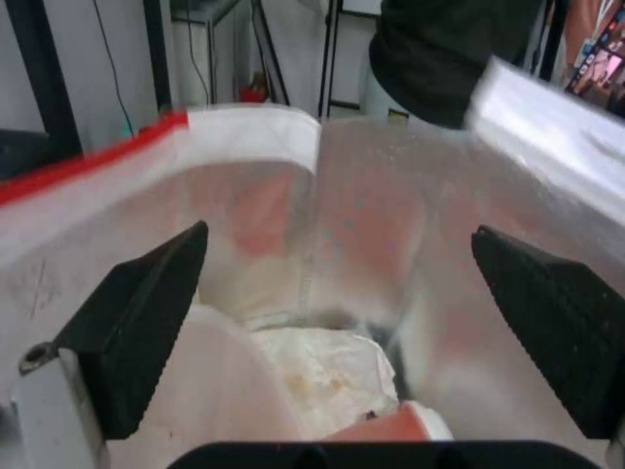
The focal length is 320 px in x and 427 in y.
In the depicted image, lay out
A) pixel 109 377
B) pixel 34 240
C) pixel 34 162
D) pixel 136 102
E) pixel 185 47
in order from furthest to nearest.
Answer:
pixel 185 47 → pixel 136 102 → pixel 34 162 → pixel 34 240 → pixel 109 377

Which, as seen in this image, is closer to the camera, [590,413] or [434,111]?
[590,413]

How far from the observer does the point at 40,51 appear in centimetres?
59.6

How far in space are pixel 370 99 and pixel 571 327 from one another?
30.57 inches

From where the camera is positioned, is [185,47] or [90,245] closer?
[90,245]

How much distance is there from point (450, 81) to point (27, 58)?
0.83 meters

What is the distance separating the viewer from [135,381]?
7.6 centimetres

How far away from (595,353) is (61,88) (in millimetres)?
836

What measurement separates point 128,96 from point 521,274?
1064 millimetres

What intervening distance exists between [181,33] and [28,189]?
143.2 centimetres

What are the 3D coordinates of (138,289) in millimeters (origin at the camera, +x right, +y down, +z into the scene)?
(-44, 10, 79)

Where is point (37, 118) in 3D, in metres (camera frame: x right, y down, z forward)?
(-0.587, -0.183, 0.674)

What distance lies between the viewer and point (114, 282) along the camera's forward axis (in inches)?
3.28

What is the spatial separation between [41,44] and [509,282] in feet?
2.63

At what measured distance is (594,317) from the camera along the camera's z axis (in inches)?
2.84

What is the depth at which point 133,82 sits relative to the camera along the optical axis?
94.4 centimetres

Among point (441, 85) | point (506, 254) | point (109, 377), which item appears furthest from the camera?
point (441, 85)

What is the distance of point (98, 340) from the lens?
2.63 inches

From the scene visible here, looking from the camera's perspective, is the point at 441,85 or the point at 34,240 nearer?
the point at 34,240

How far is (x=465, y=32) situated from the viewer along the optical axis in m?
0.65

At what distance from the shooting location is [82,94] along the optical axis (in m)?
0.72

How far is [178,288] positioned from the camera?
3.74 inches

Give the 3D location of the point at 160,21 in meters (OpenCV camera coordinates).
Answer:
(-0.492, -0.512, 1.020)
